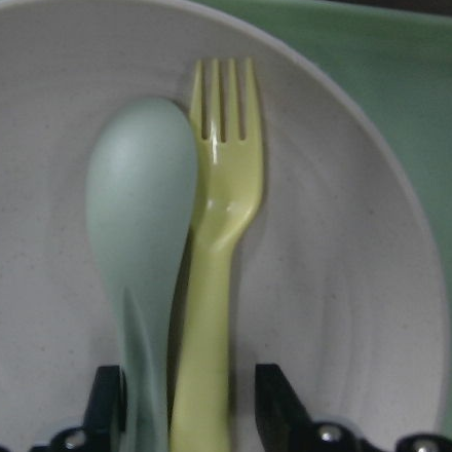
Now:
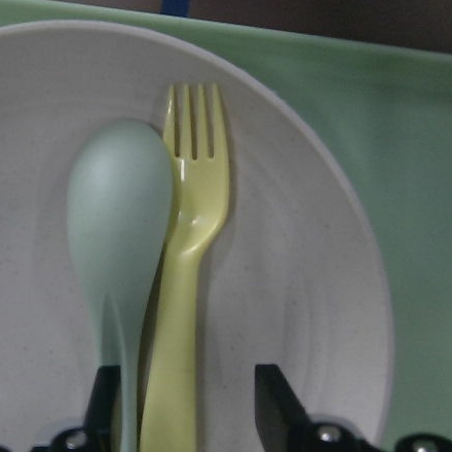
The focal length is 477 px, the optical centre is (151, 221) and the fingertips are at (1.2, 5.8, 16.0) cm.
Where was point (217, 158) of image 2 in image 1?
[249, 140]
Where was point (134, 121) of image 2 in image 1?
[157, 99]
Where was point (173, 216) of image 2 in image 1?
[199, 203]
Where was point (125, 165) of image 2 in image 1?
[150, 148]
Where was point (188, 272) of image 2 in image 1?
[219, 264]
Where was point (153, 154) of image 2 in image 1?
[178, 137]
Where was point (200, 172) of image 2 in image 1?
[231, 155]
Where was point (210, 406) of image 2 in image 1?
[243, 407]
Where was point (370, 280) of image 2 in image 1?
[421, 271]
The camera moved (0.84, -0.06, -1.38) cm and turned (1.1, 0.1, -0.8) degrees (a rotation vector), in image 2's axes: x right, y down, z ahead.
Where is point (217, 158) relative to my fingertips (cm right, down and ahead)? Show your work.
In image 1: (249, 140)
Lens distortion: small
Without the rotation = (249, 140) rotated by (-1.1, -0.1, 0.8) degrees = (249, 151)
Shift in x = 249 − 217 = 32 px
Pixels from centre = 249 − 151 = 98 px
Depth = (focal length × move right − pixels from centre × move ahead) ÷ shift = (477 × 0.84 − 98 × (-1.38)) ÷ 32 = (400.68 − (-135.24)) ÷ 32 = 535.92 ÷ 32 = 16.7 cm
Right of the camera = (x − centre x) × depth ÷ focal length = (217 − 151) × 16.7 ÷ 477 = 2.3 cm
Down from the camera = (y − centre y) × depth ÷ focal length = (158 − 221) × 16.7 ÷ 477 = -2.2 cm
Offset = (right, down, depth) − fingertips = (2.3, -2.2, 16.7) − (1.2, 5.8, 16.0) = (1.1, -8.0, 0.7) cm
If I closed now, would that point be between the fingertips? no
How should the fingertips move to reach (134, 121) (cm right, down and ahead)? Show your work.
In image 1: (157, 99)
Lens distortion: small
Without the rotation = (157, 99) rotated by (-1.1, -0.1, 0.8) degrees = (158, 109)
Shift in x = 158 − 134 = 24 px
Pixels from centre = 158 − 151 = 7 px
Depth = (focal length × move right − pixels from centre × move ahead) ÷ shift = (477 × 0.84 − 7 × (-1.38)) ÷ 24 = (400.68 − (-9.66)) ÷ 24 = 410.34 ÷ 24 = 17.1 cm
Right of the camera = (x − centre x) × depth ÷ focal length = (134 − 151) × 17.1 ÷ 477 = -0.6 cm
Down from the camera = (y − centre y) × depth ÷ focal length = (121 − 221) × 17.1 ÷ 477 = -3.6 cm
Offset = (right, down, depth) − fingertips = (-0.6, -3.6, 17.1) − (1.2, 5.8, 16.0) = (-1.8, -9.4, 1.1) cm
If I closed now, would that point be between the fingertips? no
